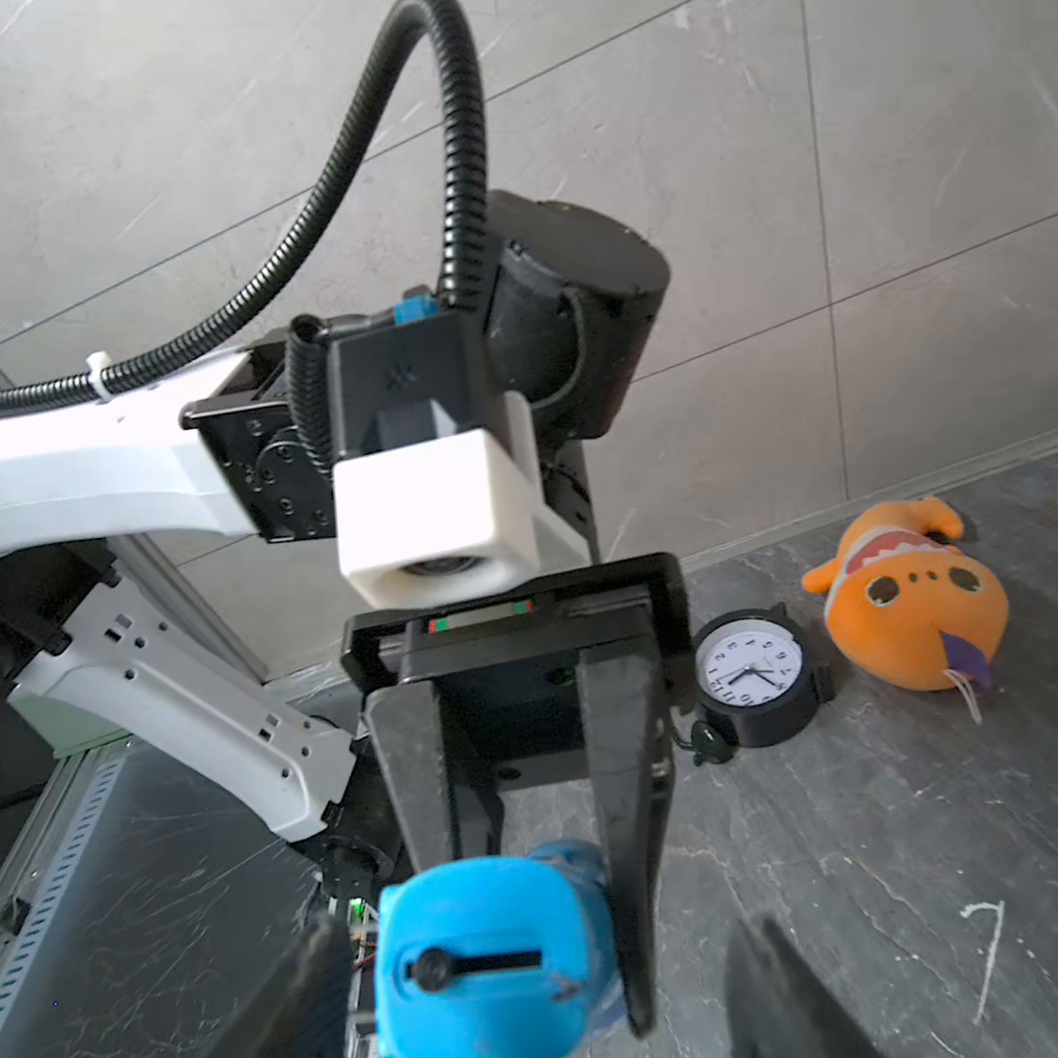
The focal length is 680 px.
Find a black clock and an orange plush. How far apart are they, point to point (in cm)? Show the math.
Black clock: at (759, 668), depth ~ 54.6 cm
Orange plush: at (919, 609), depth ~ 46.6 cm
Difference in the image plane ~ 9.9 cm
Depth difference = 54.6 - 46.6 = 8.0 cm
Straight-line distance = sqrt(difference in the image plane**2 + depth difference**2) = sqrt(9.9**2 + 8.0**2) = 12.7 cm
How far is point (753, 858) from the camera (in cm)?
47.8
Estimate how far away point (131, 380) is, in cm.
27.0
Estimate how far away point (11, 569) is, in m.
0.35
